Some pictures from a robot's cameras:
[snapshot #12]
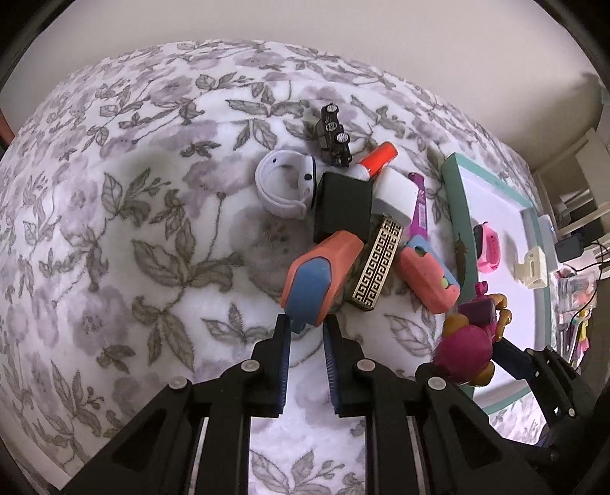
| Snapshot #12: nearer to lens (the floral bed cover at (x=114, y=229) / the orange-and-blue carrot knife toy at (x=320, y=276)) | the orange-and-blue carrot knife toy |
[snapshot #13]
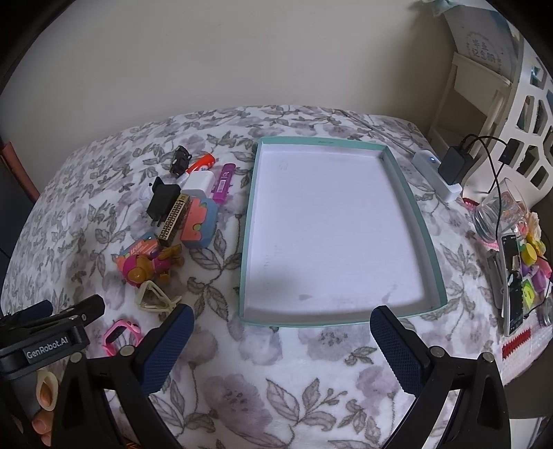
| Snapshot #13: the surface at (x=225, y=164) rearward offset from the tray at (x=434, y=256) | 11.1 cm |
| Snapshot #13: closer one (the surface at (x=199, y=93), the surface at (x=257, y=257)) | the surface at (x=257, y=257) |
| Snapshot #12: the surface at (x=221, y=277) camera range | 16.2 cm |
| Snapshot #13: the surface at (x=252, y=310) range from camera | 21.4 cm |
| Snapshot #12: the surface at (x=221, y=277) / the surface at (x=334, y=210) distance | 9.5 cm |
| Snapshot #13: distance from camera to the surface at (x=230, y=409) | 16.0 cm |
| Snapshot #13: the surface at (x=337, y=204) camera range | 28.4 cm |
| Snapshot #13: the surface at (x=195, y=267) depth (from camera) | 24.3 cm |
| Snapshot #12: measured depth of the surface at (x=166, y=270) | 15.4 cm |
